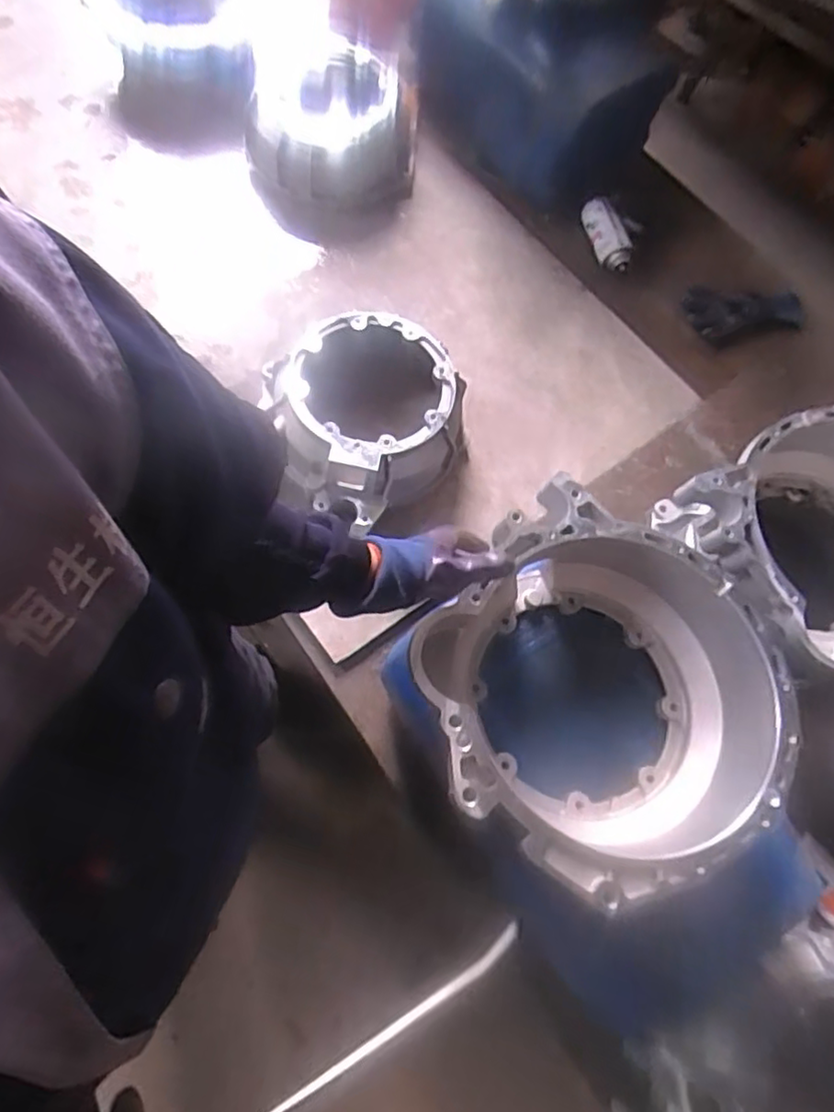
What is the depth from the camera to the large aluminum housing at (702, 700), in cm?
63.3
